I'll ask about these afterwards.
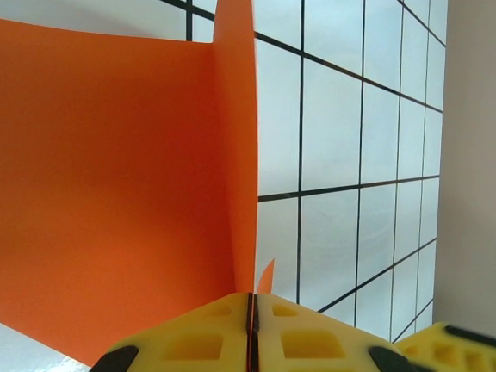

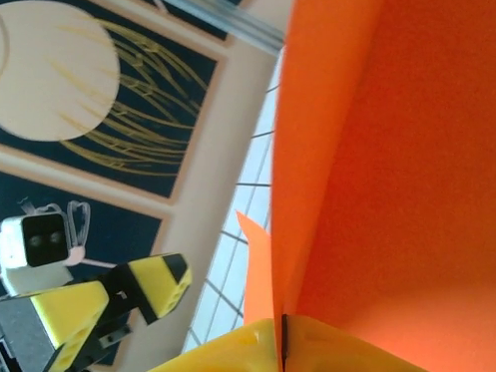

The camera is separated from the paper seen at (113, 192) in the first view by 141 millimeters.
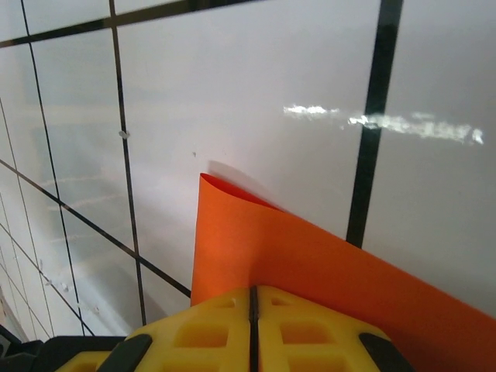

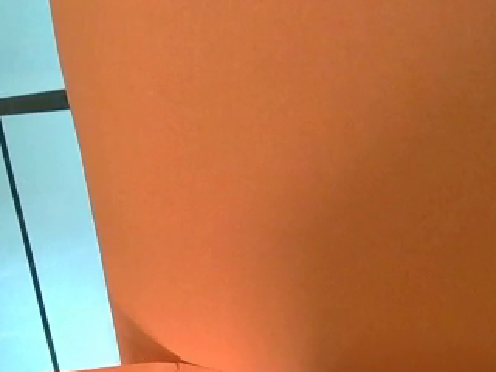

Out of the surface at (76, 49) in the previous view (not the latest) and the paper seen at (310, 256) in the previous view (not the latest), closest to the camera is the paper seen at (310, 256) in the previous view (not the latest).
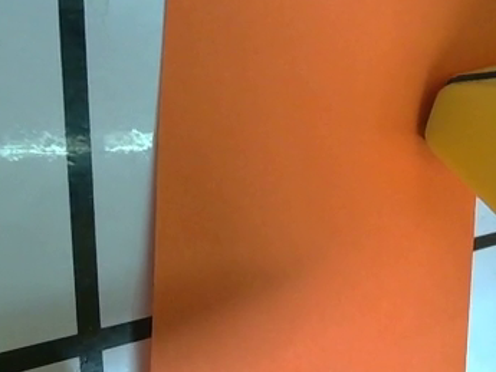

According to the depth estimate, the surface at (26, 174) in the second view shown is 731 millimeters from the camera.
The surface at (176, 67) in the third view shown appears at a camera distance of 95 millimeters.
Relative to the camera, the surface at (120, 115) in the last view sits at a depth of 93 millimeters.
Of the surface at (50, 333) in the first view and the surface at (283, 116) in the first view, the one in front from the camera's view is the surface at (50, 333) in the first view.
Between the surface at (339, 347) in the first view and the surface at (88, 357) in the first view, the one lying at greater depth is the surface at (88, 357) in the first view.
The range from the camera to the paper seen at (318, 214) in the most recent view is 121 millimeters.
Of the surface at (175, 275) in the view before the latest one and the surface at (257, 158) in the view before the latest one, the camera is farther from the surface at (175, 275) in the view before the latest one.
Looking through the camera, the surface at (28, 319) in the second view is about 243 millimeters away.
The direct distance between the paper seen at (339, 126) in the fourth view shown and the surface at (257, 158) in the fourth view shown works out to 16 millimeters.
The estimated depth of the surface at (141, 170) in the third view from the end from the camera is 124 millimeters.
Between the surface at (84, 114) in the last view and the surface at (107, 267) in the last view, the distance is 26 millimeters.
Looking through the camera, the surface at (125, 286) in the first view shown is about 148 millimeters away.
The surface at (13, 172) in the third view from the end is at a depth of 275 millimeters.
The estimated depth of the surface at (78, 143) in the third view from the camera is 160 millimeters.
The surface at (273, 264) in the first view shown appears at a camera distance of 231 millimeters.
